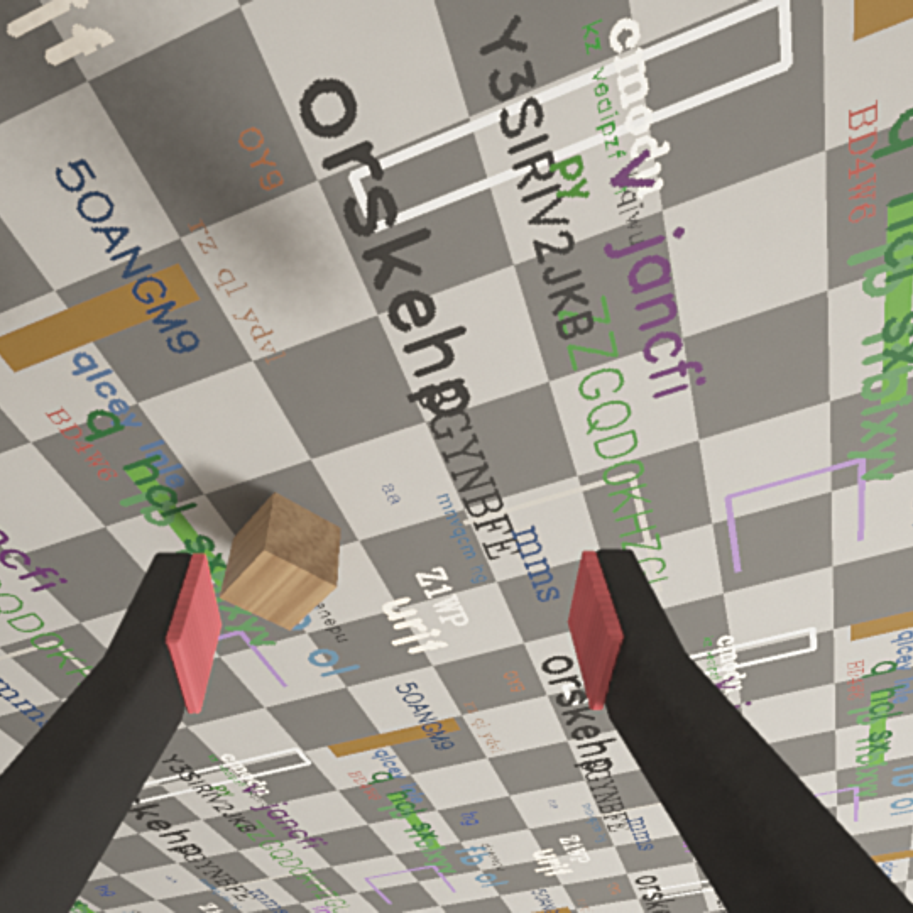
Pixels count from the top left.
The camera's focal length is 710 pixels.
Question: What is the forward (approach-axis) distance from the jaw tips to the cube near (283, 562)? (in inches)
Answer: about 1.6 in

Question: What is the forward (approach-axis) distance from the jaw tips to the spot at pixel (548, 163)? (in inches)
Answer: about 2.4 in

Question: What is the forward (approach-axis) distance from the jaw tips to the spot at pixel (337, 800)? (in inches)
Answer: about 2.6 in

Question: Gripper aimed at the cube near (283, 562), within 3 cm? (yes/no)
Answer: no

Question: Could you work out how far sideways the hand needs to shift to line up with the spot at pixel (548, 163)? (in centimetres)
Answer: 3.1 cm right

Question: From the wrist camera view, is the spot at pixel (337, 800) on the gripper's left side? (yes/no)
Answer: yes

